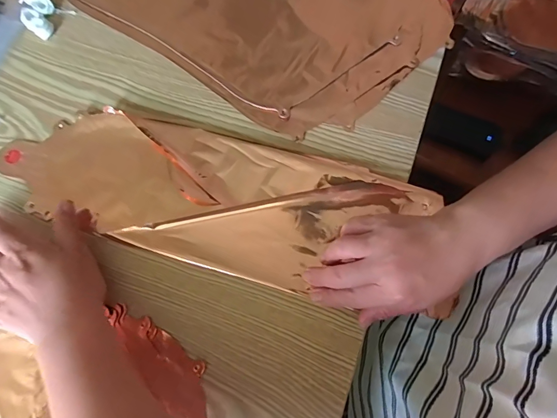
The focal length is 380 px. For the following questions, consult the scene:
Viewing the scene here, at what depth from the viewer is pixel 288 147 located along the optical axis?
38.9cm

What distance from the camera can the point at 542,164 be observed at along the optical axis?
1.010 ft

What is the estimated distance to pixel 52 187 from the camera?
39.3 cm

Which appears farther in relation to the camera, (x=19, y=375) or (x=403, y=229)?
(x=19, y=375)

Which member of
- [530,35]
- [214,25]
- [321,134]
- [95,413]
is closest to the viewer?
[95,413]

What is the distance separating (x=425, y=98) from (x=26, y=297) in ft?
1.356

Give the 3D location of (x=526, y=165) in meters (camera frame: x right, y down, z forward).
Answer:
(0.210, -0.037, 0.311)

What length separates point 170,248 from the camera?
36.5 centimetres

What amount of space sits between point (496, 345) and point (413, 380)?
9.6 centimetres

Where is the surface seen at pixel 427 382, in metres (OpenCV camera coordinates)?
(0.129, 0.151, 0.321)

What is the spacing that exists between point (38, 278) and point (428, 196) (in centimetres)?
35.0

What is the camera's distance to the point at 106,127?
400 millimetres

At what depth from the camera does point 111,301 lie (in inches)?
14.07

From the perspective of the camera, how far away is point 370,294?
0.999 feet

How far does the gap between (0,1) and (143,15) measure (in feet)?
0.575

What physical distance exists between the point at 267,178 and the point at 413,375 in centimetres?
23.1

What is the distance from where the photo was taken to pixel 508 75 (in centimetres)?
70.0

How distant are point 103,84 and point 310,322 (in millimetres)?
338

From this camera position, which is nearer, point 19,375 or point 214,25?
point 19,375

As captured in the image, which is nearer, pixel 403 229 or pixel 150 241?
pixel 403 229

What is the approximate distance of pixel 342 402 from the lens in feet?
1.061

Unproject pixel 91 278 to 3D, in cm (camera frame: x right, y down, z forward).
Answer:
(-16.3, 6.0, 33.5)

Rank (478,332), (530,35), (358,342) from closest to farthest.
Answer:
(478,332) → (358,342) → (530,35)
